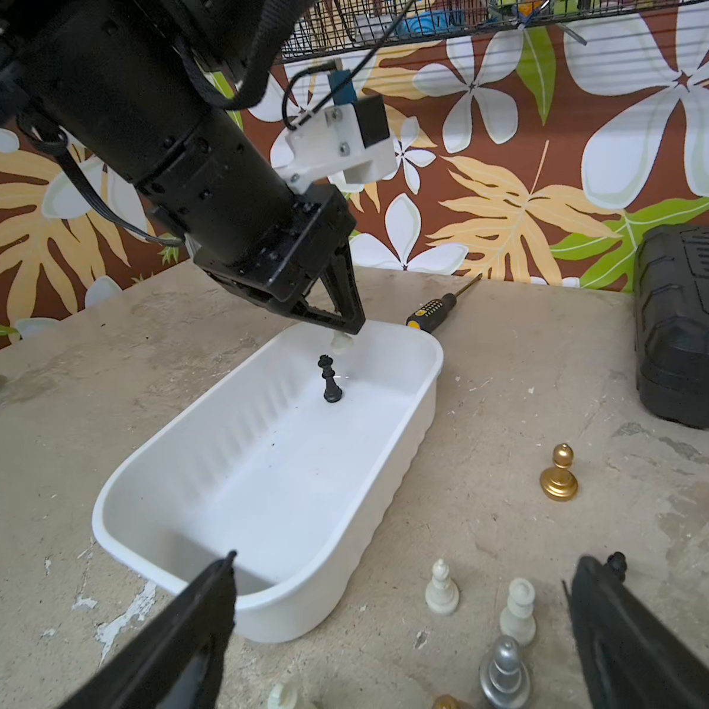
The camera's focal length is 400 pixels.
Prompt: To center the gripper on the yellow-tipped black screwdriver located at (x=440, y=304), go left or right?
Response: right

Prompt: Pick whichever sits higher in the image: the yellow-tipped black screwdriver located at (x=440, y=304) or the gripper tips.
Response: the yellow-tipped black screwdriver located at (x=440, y=304)

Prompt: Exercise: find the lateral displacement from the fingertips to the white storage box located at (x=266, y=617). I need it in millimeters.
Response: left by 67 millimetres

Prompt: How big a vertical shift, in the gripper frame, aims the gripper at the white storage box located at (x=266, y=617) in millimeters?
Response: down by 106 millimetres

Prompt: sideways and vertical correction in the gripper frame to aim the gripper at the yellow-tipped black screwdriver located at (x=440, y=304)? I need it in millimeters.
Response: right by 45 millimetres and down by 78 millimetres

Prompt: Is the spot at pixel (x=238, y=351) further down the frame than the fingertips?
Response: no

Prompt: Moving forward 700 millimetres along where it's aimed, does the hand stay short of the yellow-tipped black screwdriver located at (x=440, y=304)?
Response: no

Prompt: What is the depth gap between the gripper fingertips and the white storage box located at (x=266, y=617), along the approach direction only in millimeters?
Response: 57 millimetres

